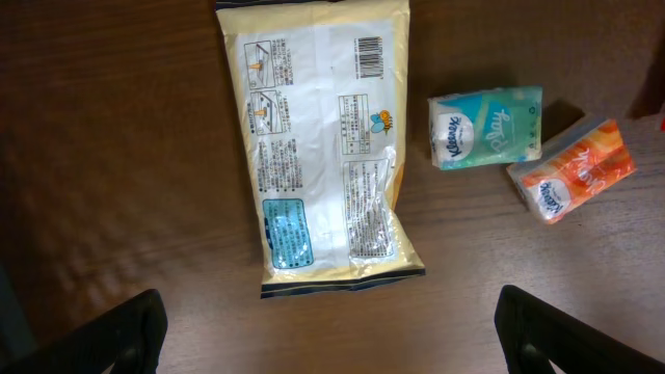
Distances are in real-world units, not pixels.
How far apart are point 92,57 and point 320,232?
0.712 ft

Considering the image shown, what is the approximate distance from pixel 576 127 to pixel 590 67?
0.047 meters

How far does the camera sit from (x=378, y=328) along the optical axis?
32.5 cm

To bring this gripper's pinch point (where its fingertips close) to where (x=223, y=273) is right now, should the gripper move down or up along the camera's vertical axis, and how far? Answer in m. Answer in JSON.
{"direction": "down", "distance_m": 0.045}

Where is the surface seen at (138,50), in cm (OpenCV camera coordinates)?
(-14.5, -10.3, 25.0)

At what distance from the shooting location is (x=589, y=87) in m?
0.254

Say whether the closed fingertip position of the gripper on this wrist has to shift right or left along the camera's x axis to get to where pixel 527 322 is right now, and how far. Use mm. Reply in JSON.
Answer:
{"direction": "right", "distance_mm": 48}

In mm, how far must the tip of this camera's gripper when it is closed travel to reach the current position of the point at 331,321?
247

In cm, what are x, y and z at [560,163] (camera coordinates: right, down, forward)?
(16.5, -1.8, 24.3)

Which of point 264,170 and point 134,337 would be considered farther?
point 264,170

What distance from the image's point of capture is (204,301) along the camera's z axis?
0.318 metres

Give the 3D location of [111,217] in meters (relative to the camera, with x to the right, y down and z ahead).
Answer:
(-0.194, 0.026, 0.293)

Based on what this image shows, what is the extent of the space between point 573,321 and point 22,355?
0.446 m

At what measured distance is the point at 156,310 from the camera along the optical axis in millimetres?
90

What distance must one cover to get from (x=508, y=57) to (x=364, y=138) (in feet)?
0.413

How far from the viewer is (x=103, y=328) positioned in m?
0.070

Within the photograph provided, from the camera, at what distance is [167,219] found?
292mm

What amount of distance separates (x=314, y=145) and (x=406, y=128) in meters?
0.077

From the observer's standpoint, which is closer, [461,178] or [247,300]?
[461,178]

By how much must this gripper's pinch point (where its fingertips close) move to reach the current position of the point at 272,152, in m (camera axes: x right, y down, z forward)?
(-0.043, -0.060, 0.153)

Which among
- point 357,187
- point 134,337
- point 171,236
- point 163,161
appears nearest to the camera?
point 134,337

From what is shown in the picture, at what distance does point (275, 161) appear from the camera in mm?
250

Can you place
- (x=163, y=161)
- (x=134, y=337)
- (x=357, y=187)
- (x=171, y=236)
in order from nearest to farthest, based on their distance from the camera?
1. (x=134, y=337)
2. (x=357, y=187)
3. (x=163, y=161)
4. (x=171, y=236)

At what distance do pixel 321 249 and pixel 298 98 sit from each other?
11.6 cm

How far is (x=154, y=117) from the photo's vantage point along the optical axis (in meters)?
0.266

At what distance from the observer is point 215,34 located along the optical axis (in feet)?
0.809

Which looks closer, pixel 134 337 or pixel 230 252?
pixel 134 337
